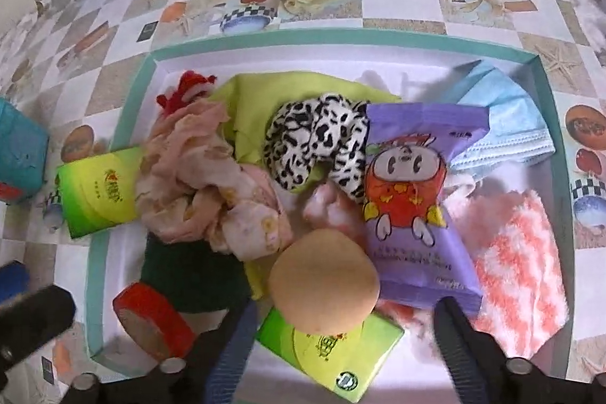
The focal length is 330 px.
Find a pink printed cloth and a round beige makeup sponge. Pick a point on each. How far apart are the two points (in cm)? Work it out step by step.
Pink printed cloth: pixel (193, 192), depth ≈ 14.5 cm
Round beige makeup sponge: pixel (323, 281), depth ≈ 14.6 cm
Gap across the image ≈ 7.5 cm
Depth gap = 14.6 - 14.5 = 0.1 cm
Straight-line distance = sqrt(gap across the image^2 + depth gap^2) = sqrt(7.5^2 + 0.1^2) = 7.5 cm
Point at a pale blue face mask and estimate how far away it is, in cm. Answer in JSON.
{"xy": [518, 135], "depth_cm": 17.3}
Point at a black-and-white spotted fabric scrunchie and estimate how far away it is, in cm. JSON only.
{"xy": [326, 128], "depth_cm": 15.2}
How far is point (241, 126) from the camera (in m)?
0.167
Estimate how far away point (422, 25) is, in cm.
22.3
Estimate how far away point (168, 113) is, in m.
0.191
